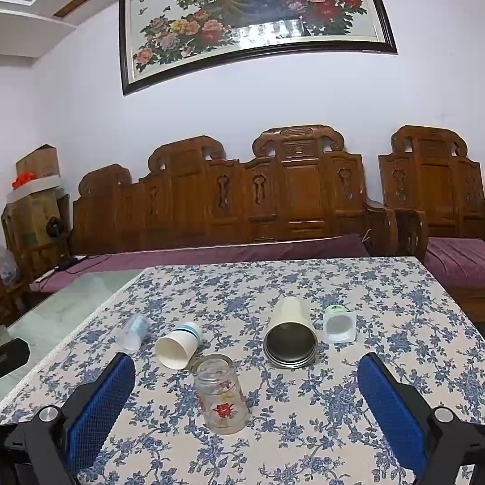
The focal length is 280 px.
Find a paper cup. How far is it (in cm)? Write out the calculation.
Pixel: (176, 348)
Opposite edges: (171, 332), (189, 361)
Apparent span = √((189 − 171)² + (361 − 332)²) = 34 px
Physical span ≈ 6.0 cm
Depth = focal length × physical span / apparent span = 280 × 6.0 / 34 = 49.4 cm
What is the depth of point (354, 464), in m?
0.262
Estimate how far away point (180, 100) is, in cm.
145.4
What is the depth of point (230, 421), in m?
0.330
